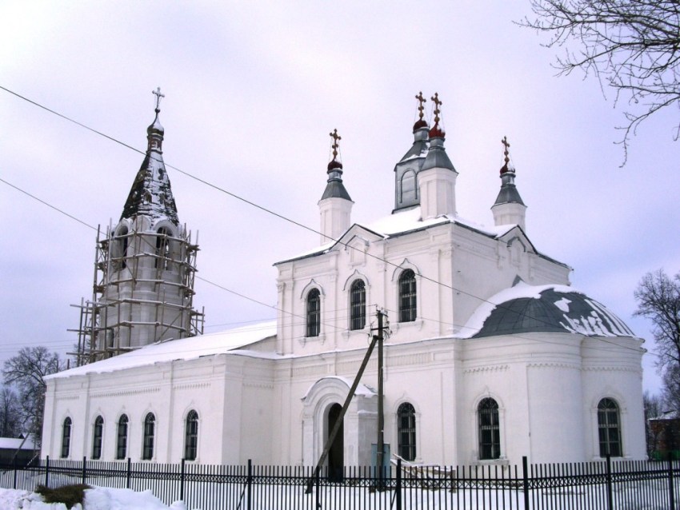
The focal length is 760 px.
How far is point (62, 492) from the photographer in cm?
1466

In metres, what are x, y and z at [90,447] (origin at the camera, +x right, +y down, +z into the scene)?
(-10.93, 8.41, 33.03)

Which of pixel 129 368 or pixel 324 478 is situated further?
pixel 129 368

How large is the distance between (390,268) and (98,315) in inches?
835

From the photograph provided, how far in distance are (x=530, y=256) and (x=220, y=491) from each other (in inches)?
591

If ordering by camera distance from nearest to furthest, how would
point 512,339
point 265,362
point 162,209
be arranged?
point 512,339 < point 265,362 < point 162,209

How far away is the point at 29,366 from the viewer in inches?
2265

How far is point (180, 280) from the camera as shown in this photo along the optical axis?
39844mm

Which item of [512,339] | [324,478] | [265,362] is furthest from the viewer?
[265,362]

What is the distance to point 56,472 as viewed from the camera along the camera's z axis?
21484 mm

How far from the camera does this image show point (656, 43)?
7836 mm

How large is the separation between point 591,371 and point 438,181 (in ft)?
26.8

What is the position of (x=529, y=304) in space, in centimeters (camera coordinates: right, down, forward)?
(582, 151, 2325)

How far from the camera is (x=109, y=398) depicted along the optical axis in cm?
3266

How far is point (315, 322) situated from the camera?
28156mm

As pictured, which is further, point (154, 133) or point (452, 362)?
point (154, 133)

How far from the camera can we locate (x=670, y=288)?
3659 centimetres

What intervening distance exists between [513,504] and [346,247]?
1257cm

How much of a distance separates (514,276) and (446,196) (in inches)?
148

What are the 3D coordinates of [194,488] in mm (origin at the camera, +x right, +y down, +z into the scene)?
(-3346, 5392, 17406)

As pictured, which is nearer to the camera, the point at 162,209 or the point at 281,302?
the point at 281,302

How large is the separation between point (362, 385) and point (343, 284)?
4.06 meters

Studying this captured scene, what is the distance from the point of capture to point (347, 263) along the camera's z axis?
2727 centimetres
